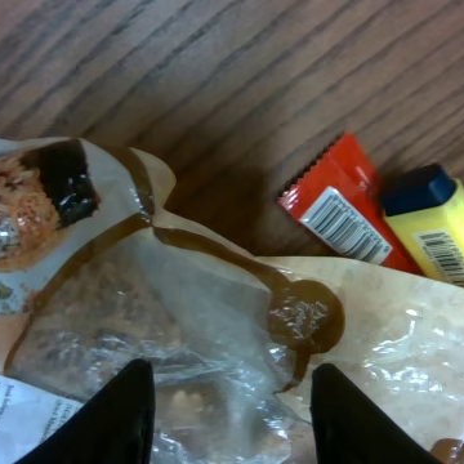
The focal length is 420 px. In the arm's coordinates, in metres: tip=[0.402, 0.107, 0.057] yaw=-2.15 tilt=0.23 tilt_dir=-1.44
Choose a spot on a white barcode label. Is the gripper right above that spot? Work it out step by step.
White barcode label: pixel (334, 219)
Going straight down, the gripper lands at: (220, 323)
Gap right in the image ≈ 0.045 m
Gap up in the image ≈ 0.023 m
Image right, in the arm's axes = (cos(yaw), sin(yaw)) = (cos(-2.15), sin(-2.15)) = (-0.547, -0.837)
Image up, in the arm's axes = (-sin(yaw), cos(yaw)) = (0.837, -0.547)
Move = gap right * image right + gap up * image up = 0.045 * (-0.547, -0.837) + 0.023 * (0.837, -0.547) = (-0.005, -0.050) m
New position = tip + move = (0.402, 0.107) + (-0.005, -0.050) = (0.397, 0.057) m
Length of the move = sqrt((-0.005)^2 + (-0.050)^2) = 0.050 m
Lined up (within 0.02 m)? 0.050 >= 0.02, so no
